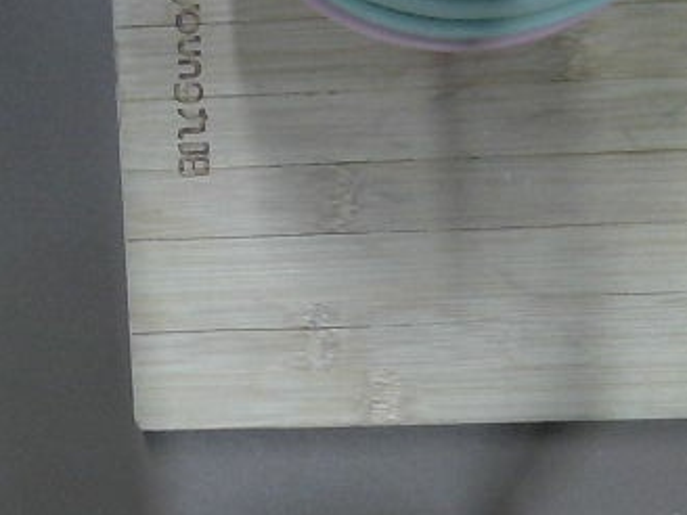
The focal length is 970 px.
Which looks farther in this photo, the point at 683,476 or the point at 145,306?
the point at 683,476

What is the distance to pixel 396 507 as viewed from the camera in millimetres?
337

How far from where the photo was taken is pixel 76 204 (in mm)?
324

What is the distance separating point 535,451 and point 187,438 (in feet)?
0.394

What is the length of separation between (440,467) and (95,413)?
0.400 feet

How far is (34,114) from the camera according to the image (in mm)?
322

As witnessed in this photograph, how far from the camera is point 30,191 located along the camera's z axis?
323mm

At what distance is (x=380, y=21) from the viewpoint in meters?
0.243

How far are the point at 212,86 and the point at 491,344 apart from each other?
0.123m

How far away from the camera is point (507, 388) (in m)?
0.324

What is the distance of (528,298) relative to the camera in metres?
0.323

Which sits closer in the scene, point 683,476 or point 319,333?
point 319,333

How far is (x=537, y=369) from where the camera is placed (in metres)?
0.324

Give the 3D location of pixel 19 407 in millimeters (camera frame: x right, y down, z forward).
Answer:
(-113, 52, 327)

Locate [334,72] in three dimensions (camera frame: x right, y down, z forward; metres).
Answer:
(-0.003, -0.058, 0.315)

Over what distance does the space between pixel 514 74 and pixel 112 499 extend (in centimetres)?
19.6

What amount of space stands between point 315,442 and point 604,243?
115 mm

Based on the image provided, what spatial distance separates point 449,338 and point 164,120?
11.6 cm

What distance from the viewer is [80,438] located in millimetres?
329

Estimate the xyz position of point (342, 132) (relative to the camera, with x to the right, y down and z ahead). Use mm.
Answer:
(-1, -39, 316)
